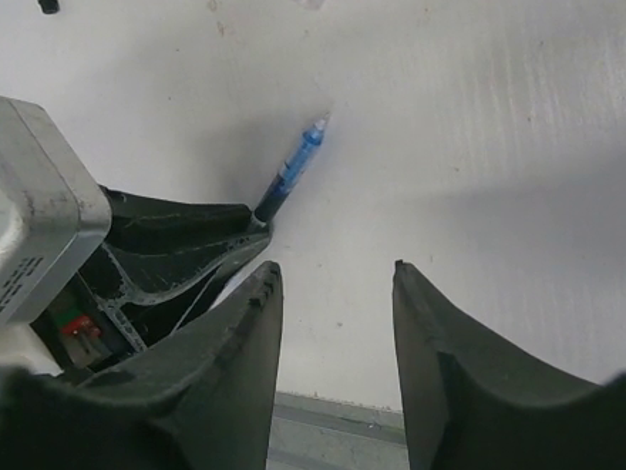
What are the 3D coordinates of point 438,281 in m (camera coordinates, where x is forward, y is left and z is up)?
(0.220, -0.050, -0.018)

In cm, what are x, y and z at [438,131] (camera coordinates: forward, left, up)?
(20.3, -4.7, 3.9)

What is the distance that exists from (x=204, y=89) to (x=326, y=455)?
0.659 feet

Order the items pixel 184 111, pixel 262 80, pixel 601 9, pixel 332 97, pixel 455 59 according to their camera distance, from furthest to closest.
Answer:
pixel 184 111
pixel 262 80
pixel 332 97
pixel 455 59
pixel 601 9

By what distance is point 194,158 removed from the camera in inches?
11.96

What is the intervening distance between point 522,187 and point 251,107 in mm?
136

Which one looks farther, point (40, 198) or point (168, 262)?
point (168, 262)

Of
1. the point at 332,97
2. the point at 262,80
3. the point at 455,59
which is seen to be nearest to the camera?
the point at 455,59

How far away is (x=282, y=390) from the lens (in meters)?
0.304

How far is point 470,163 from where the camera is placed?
198 millimetres

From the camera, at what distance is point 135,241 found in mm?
211

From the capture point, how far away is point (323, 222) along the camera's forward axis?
253 mm

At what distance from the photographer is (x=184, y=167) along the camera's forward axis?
312mm

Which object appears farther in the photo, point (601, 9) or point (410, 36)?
point (410, 36)

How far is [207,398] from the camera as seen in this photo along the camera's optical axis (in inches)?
2.71

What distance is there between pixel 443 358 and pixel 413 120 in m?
0.140

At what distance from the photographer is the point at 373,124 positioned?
0.221 metres

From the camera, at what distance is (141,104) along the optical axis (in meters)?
0.324

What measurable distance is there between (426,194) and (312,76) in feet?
0.237

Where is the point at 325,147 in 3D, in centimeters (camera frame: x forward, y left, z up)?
(24.2, -0.5, 3.8)

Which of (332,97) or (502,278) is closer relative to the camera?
(502,278)

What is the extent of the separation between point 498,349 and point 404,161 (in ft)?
0.447

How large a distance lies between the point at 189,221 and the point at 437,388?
171 mm
